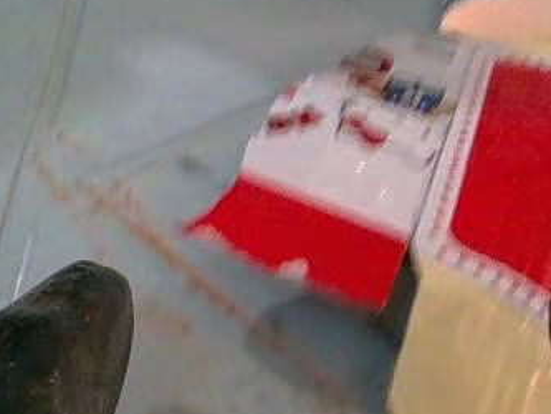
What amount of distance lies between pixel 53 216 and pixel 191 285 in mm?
34

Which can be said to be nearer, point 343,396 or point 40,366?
point 40,366

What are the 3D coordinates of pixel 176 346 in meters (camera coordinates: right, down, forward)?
(-0.019, 0.027, 0.129)

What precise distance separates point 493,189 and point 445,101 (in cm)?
2.7

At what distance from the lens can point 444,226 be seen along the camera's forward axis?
131mm

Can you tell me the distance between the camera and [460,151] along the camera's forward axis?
0.145 m

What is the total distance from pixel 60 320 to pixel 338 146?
82 millimetres

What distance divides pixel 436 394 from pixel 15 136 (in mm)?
112

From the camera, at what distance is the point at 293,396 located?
4.95 inches

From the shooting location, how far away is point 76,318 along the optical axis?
77mm

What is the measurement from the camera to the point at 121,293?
9.6 centimetres

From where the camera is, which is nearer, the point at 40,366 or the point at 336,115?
the point at 40,366

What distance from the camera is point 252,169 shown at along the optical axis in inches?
5.41

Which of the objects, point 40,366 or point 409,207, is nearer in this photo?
point 40,366

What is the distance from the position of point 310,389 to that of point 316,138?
5.2 centimetres

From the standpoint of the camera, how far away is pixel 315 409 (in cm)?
12.5

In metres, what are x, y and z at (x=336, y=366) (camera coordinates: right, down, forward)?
(0.012, 0.032, 0.131)

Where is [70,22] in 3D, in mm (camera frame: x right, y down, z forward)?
(-58, -52, 193)

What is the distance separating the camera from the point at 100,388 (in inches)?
2.99

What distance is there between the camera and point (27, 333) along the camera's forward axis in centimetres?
6.9

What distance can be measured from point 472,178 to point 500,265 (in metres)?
0.022
